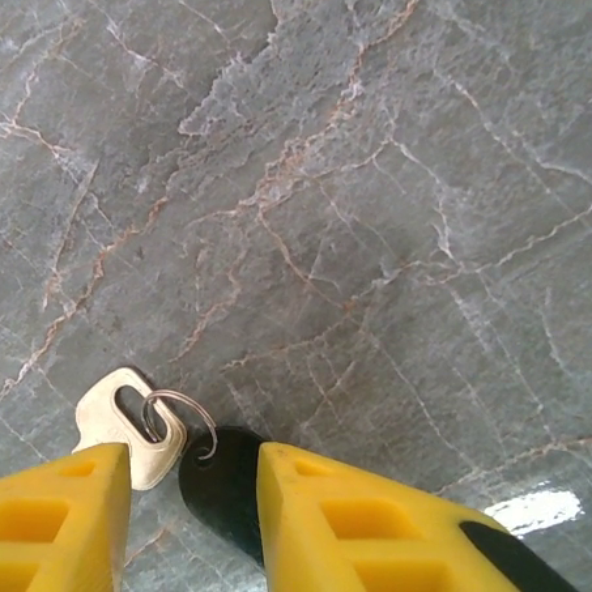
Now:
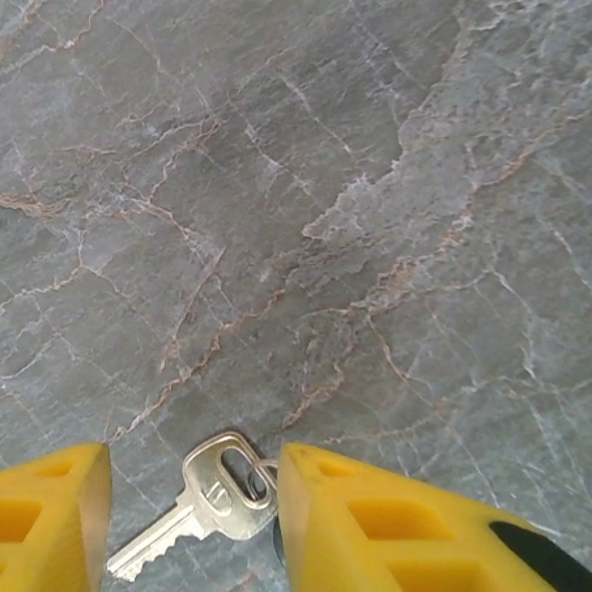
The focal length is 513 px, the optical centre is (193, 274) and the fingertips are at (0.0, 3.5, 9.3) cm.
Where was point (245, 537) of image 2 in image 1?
[151, 486]
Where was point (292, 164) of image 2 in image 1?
[160, 55]
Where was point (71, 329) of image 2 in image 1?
out of view
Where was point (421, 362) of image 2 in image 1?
[324, 258]
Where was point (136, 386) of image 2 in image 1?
[20, 330]
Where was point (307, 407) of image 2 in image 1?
[204, 328]
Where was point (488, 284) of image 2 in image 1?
[388, 157]
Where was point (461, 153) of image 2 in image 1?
[343, 12]
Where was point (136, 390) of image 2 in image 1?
[20, 335]
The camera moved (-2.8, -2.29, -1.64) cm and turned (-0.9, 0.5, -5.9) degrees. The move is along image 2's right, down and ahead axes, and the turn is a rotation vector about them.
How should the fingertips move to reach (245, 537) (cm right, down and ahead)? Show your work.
Same point in image 1: (151, 486)
Lens distortion: small
With the camera's turn undone = (151, 486) rotated by (0.9, -0.5, 5.9) degrees = (126, 471)
Disparity in x = 126 − 245 = -119 px
Pixels from centre = 126 − 193 = -67 px
Depth = (focal length × move right − pixels from centre × move ahead) ÷ disparity = (513 × (-2.8) − (-67) × (-1.64)) ÷ (-119) = (-1436.4 − 109.88) ÷ (-119) = -1546.28 ÷ (-119) = 13.0 cm
Right of the camera = (x − centre x) × depth ÷ focal length = (245 − 193) × 13.0 ÷ 513 = 1.3 cm
Down from the camera = (y − centre y) × depth ÷ focal length = (537 − 274) × 13.0 ÷ 513 = 6.7 cm
Offset = (right, down, depth) − fingertips = (1.3, 6.7, 13.0) − (0.0, 3.5, 9.3) = (1.3, 3.2, 3.7) cm
Would closing now pinch that exact spot? no
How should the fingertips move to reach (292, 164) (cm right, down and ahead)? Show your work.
Same point in image 1: (160, 55)
Lens distortion: small
With the camera's turn undone = (160, 55) rotated by (0.9, -0.5, 5.9) degrees = (179, 43)
Disparity in y = 43 − 164 = -121 px
Pixels from centre = 43 − 274 = -231 px
Depth = (focal length × move down − pixels from centre × move ahead) ÷ disparity = (513 × (-2.29) − (-231) × (-1.64)) ÷ (-121) = (-1174.77 − 378.84) ÷ (-121) = -1553.61 ÷ (-121) = 12.8 cm
Right of the camera = (x − centre x) × depth ÷ focal length = (292 − 193) × 12.8 ÷ 513 = 2.5 cm
Down from the camera = (y − centre y) × depth ÷ focal length = (164 − 274) × 12.8 ÷ 513 = -2.7 cm
Offset = (right, down, depth) − fingertips = (2.5, -2.7, 12.8) − (0.0, 3.5, 9.3) = (2.5, -6.2, 3.5) cm
Would closing now pinch that exact spot? no
